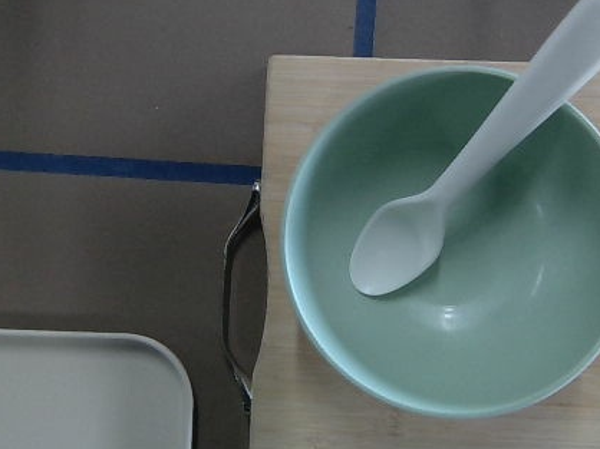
Question: Report the depth difference of pixel <178, 205> with respect to pixel <546, 294>. No need to be exact.
Answer: Something like 3 inches.

Question: the depth at pixel <385, 190>? No need to be exact.
Answer: 12 inches from the camera.

Question: How far does pixel <472, 431> sit from pixel <333, 208>? No need to be exact.
Answer: Just about 5 inches.

Question: Please tell me the depth of pixel <472, 431> as seen from the camera. No need to be exact.
Answer: Depth: 12 inches.

Question: Estimate the camera's range to pixel <333, 208>. No need to be exact.
Answer: Roughly 11 inches from the viewpoint.

Question: please estimate depth for pixel <559, 380>
No need to be exact.
Answer: The depth is 9 inches.

